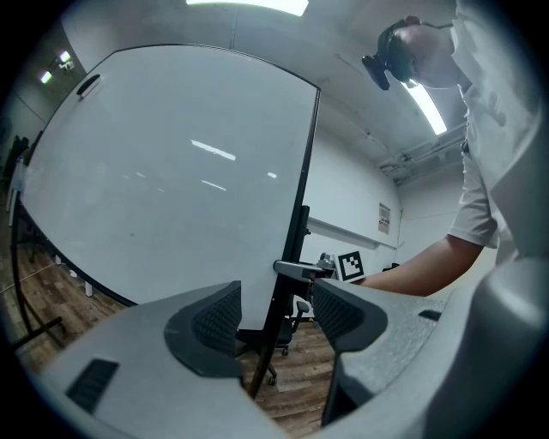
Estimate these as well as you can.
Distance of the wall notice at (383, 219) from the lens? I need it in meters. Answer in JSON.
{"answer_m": 2.26}
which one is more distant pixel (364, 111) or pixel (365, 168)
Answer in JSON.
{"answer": "pixel (365, 168)"}
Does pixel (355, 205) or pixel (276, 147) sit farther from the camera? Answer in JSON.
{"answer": "pixel (355, 205)"}
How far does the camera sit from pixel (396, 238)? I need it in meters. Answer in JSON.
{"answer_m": 2.38}
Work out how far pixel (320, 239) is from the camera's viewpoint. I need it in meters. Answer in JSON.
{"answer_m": 1.83}
